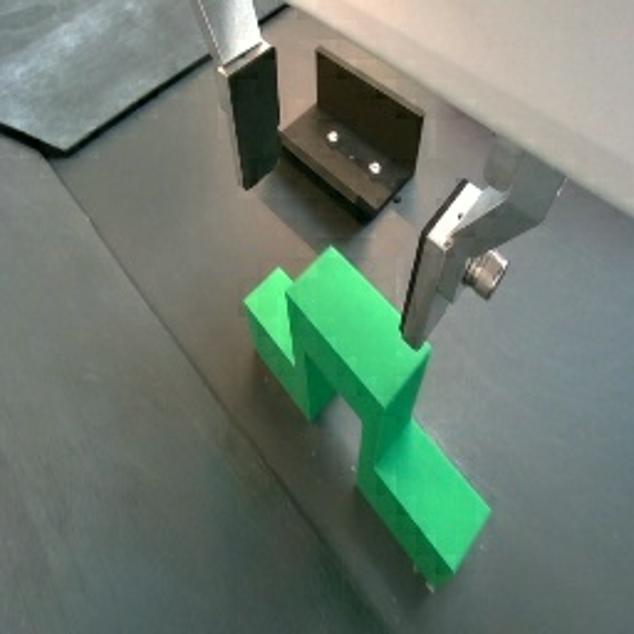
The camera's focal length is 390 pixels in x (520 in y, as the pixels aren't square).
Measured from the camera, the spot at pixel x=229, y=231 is 0.335m away.
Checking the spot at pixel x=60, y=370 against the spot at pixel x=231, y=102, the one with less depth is the spot at pixel x=231, y=102.
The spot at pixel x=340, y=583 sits 0.204m from the camera.
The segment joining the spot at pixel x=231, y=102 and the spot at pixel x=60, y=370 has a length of 0.146m.
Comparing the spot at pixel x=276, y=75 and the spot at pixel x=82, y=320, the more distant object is the spot at pixel x=82, y=320.
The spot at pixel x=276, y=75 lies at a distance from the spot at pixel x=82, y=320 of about 0.174m.
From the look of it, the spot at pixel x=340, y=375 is 0.172m from the camera.
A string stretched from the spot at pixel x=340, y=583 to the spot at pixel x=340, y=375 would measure 0.093m.
